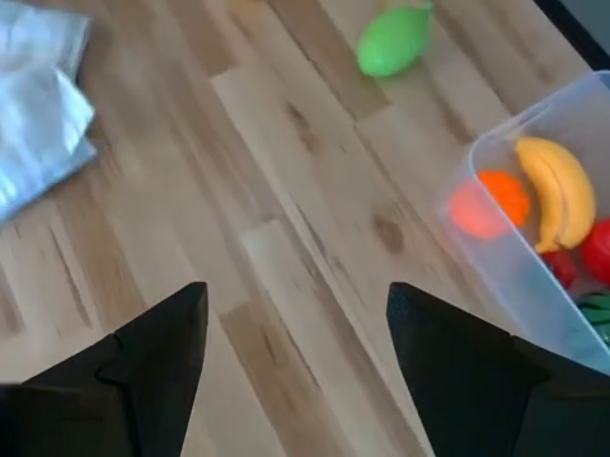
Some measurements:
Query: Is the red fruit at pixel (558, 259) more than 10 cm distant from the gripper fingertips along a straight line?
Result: yes
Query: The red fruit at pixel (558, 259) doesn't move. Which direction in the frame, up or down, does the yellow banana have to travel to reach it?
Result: down
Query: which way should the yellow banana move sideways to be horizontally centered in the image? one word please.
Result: left
